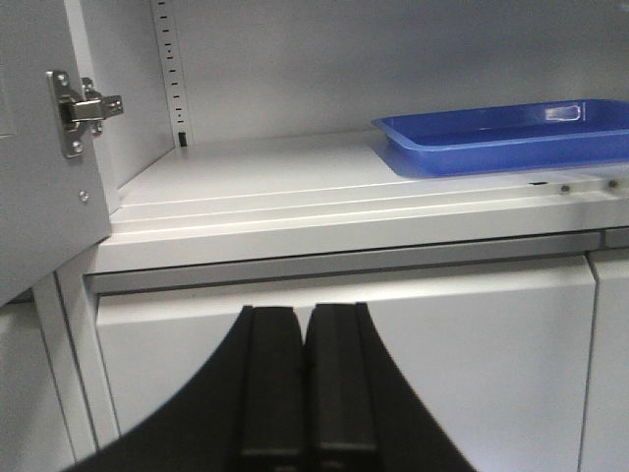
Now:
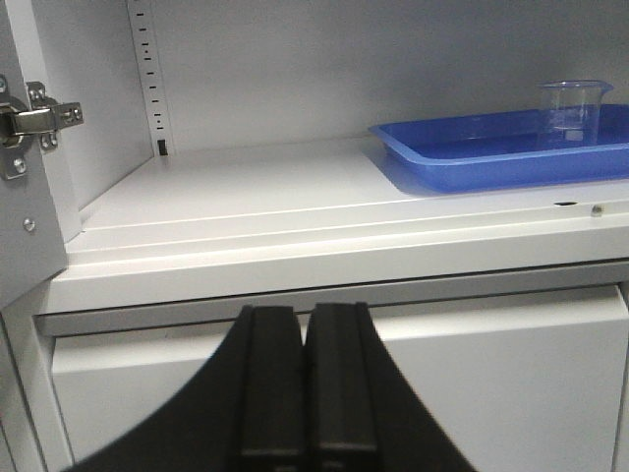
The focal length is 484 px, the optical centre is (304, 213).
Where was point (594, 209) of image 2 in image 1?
[563, 188]
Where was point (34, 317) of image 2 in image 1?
[84, 276]
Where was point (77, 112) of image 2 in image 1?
[119, 103]
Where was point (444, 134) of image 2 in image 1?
[442, 127]
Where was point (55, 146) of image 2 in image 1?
[100, 132]
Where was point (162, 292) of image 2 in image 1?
[192, 256]
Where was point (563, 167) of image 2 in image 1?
[541, 153]
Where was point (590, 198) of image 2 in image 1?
[560, 178]
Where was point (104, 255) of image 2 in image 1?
[142, 225]
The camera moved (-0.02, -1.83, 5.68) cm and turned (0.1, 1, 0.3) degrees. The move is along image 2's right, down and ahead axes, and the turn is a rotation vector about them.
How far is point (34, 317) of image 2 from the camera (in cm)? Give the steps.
Match in image 1: (84, 276)
Lens distortion: small
Corrected for the turn = (84, 276) rotated by (-0.1, -1, -0.3) degrees = (74, 279)
Parallax in x = 74 − 34 = 40 px
Pixels from centre = 74 − 304 = -230 px
Depth = (focal length × move right − pixels from centre × move ahead) ÷ parallax = (484 × (-0.02) − (-230) × 5.68) ÷ 40 = (-9.68 − (-1306.4)) ÷ 40 = 1296.72 ÷ 40 = 32.4 cm
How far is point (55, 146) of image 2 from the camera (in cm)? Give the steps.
Match in image 1: (100, 132)
Lens distortion: small
Corrected for the turn = (100, 132) rotated by (-0.1, -1, -0.3) degrees = (90, 133)
Parallax in x = 90 − 55 = 35 px
Pixels from centre = 90 − 304 = -214 px
Depth = (focal length × move right − pixels from centre × move ahead) ÷ parallax = (484 × (-0.02) − (-214) × 5.68) ÷ 35 = (-9.68 − (-1215.52)) ÷ 35 = 1205.84 ÷ 35 = 34.5 cm
